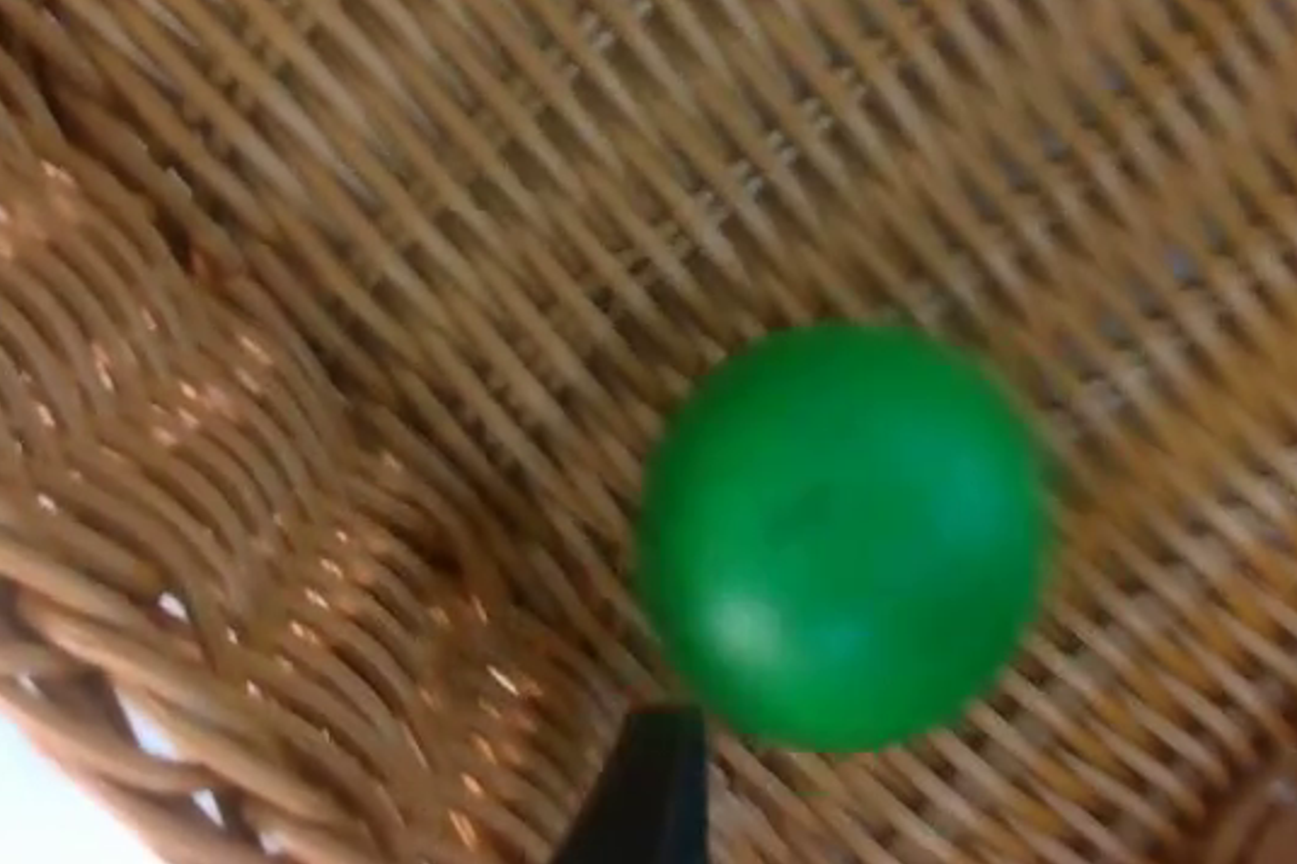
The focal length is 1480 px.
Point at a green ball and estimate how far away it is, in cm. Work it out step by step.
Location: (843, 531)
Edges: (844, 325), (844, 751)
Size in pixels = 751 - 325 = 426 px
Real size: about 4.6 cm
Distance = focal length * real size / size in pixels = 1480 * 4.6 / 426 = 16.0 cm
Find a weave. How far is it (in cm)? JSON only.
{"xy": [390, 148], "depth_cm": 17.0}
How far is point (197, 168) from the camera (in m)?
0.168
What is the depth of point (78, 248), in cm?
15.7
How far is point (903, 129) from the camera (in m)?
0.175
